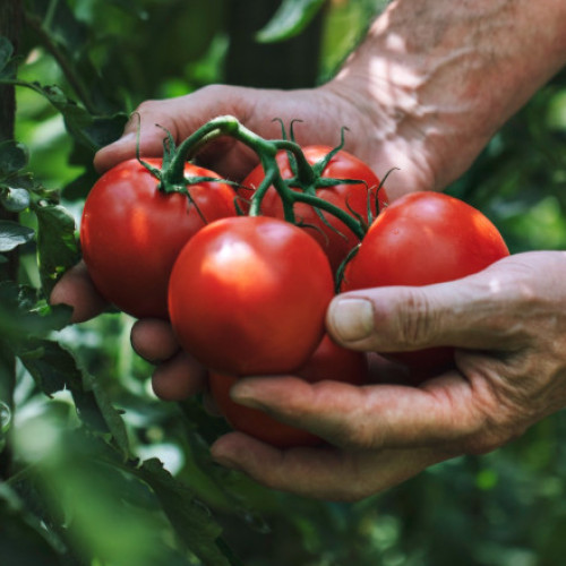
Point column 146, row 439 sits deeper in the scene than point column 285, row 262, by 27 cm.
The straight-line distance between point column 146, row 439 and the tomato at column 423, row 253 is 28 cm.
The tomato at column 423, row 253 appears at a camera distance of 56 cm.
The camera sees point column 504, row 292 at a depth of 56 cm.
